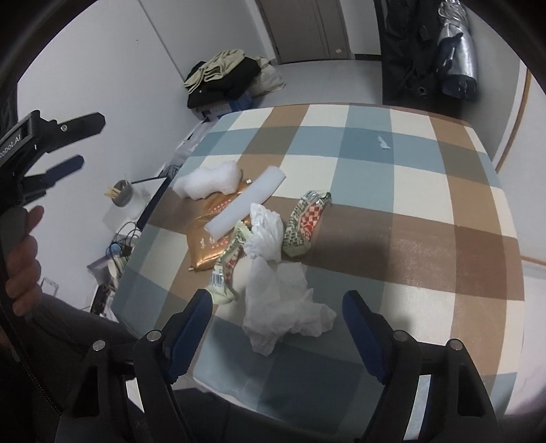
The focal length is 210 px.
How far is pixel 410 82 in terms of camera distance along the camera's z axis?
263 millimetres

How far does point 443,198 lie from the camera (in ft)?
0.504

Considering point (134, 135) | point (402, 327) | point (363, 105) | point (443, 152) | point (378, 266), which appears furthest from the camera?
point (134, 135)

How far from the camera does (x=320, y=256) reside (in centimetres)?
16.6

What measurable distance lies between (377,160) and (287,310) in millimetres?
177

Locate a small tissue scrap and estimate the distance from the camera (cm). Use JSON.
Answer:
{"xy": [383, 143], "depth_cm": 20.5}

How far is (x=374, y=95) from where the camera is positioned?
3.332 feet

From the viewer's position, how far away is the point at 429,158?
17.9cm

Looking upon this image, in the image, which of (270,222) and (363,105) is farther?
(363,105)

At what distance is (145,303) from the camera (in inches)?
7.38

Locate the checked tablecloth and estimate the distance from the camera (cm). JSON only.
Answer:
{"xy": [392, 190], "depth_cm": 17.5}

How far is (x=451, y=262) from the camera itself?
12.6 cm

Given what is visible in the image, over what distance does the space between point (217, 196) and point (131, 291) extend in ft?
0.513

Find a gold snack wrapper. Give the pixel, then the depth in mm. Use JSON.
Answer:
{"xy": [205, 237], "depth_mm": 198}

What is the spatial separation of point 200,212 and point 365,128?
0.227 m

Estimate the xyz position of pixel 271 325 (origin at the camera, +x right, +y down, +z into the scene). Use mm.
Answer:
(-4, 52, 117)

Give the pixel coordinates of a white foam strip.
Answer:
(245, 202)

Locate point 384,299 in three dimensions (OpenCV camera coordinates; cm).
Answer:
(7.6, 4.6, 13.4)

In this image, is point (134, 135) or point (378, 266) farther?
point (134, 135)

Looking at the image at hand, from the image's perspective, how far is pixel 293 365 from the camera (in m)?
0.129

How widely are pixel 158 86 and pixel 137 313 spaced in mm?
1237
